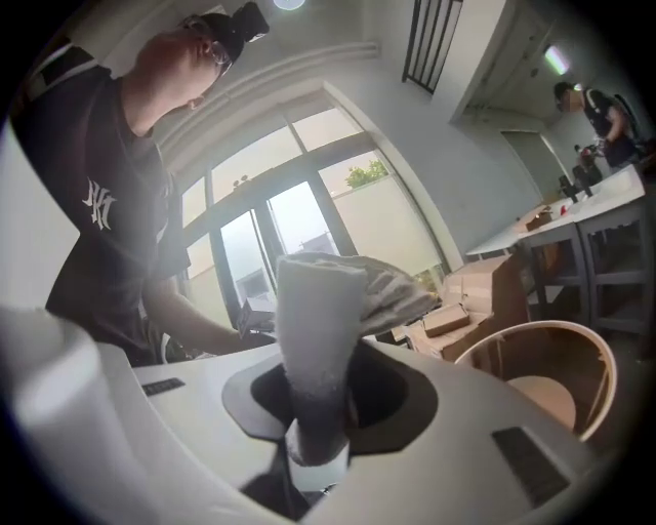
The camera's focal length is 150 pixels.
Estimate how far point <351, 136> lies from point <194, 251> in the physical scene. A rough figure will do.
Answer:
Around 3.1 meters.
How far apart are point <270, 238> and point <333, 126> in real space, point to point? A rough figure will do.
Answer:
Around 2.0 meters.
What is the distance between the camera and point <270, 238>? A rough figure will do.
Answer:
Around 1.9 meters.
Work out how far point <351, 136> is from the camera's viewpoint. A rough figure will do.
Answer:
Around 1.9 meters.
